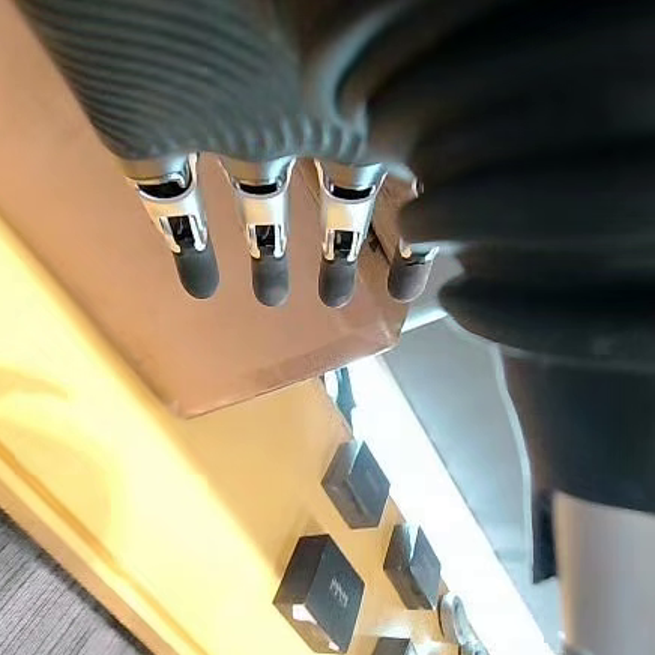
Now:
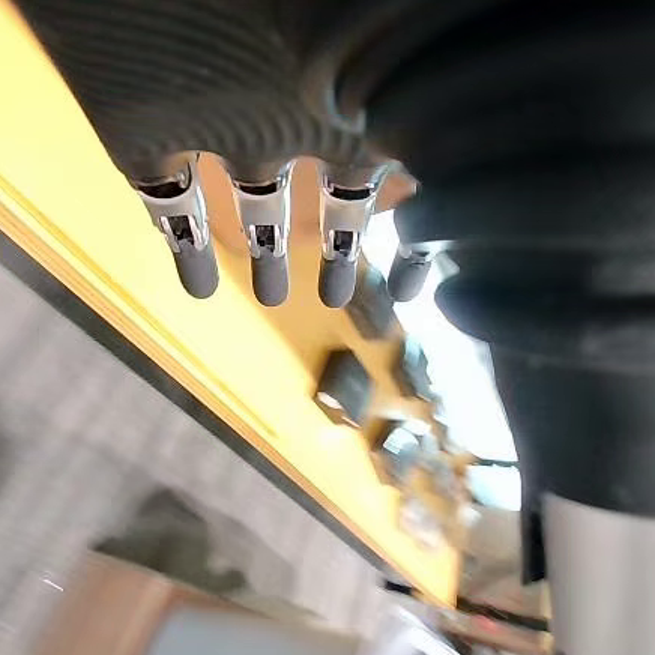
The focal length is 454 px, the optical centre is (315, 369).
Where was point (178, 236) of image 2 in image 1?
on the gripper
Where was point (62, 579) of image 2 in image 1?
out of view
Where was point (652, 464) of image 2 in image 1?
on the gripper
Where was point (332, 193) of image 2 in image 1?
on the gripper
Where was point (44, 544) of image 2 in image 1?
out of view
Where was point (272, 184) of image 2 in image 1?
on the gripper
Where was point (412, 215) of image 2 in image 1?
on the gripper
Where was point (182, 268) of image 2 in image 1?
on the gripper
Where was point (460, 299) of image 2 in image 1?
on the gripper
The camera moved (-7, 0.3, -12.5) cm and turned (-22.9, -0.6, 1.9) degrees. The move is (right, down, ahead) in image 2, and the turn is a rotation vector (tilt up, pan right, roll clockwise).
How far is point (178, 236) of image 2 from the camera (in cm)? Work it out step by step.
Same point in image 1: it moves with the camera, so can't triangulate
Estimated depth ≈ 14.7 cm
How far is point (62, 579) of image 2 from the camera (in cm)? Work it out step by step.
Same point in image 1: out of view, so can't triangulate
Estimated depth ≈ 59.8 cm
